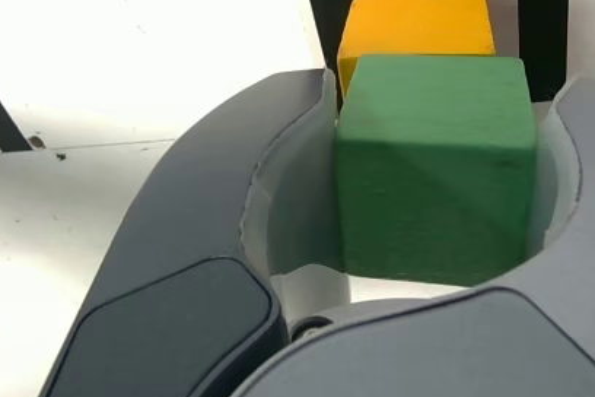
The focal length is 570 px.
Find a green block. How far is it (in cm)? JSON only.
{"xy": [436, 130], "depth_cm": 10.6}
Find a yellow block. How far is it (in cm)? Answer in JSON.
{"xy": [441, 21], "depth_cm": 15.3}
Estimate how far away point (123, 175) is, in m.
0.304
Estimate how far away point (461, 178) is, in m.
0.105
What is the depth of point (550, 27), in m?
0.219
